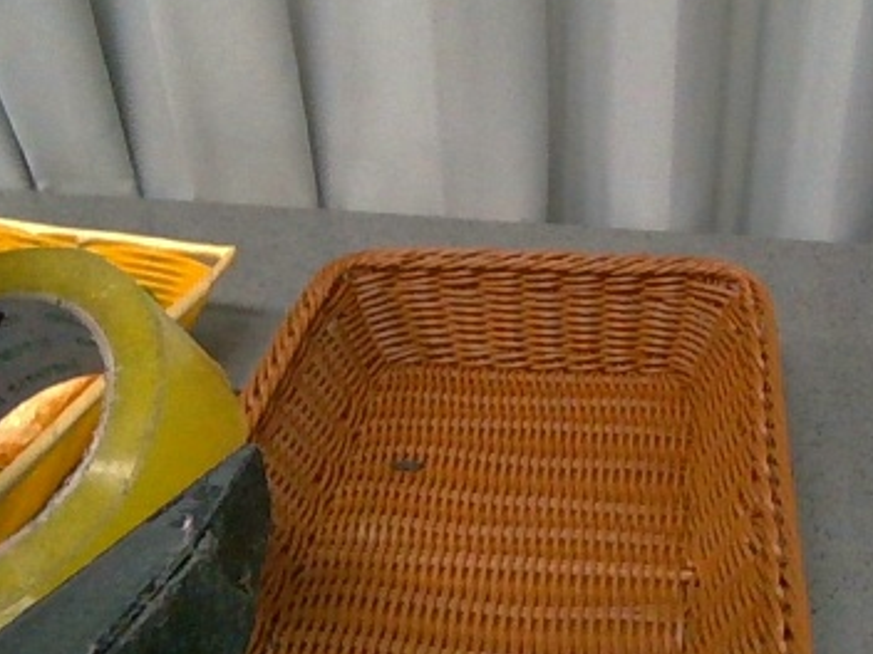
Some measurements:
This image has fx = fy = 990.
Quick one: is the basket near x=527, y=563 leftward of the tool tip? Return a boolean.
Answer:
True
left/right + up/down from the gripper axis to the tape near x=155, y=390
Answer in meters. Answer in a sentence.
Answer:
Aligning the claw with the tape near x=155, y=390 in the gripper frame takes 0.111 m to the left and 0.079 m down.
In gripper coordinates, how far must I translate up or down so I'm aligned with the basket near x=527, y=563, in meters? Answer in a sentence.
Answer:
The TCP, moving up or down in the gripper's own frame to center on the basket near x=527, y=563, needs to go 0.266 m down.
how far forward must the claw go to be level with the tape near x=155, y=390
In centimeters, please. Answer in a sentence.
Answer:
Along where the gripper points, the separation between its tips and the tape near x=155, y=390 is 11.4 cm.
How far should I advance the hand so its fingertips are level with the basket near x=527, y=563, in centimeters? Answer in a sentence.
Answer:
To be level with the basket near x=527, y=563, the gripper must still advance 22.9 cm.
